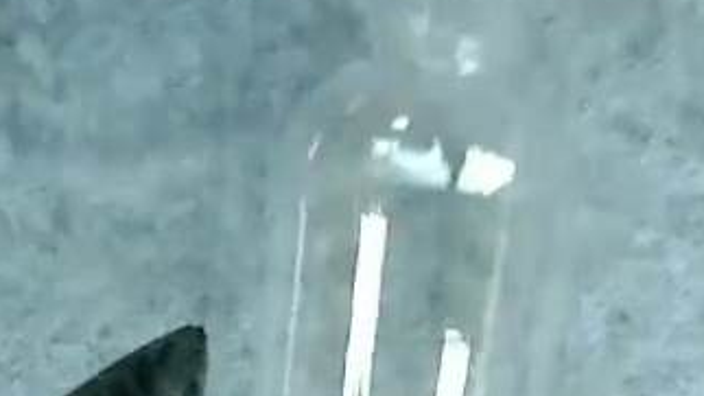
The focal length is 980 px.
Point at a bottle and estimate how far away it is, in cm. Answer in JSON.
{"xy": [420, 200], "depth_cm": 15.2}
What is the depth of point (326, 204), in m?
0.151
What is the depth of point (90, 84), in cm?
14.3
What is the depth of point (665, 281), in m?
0.158
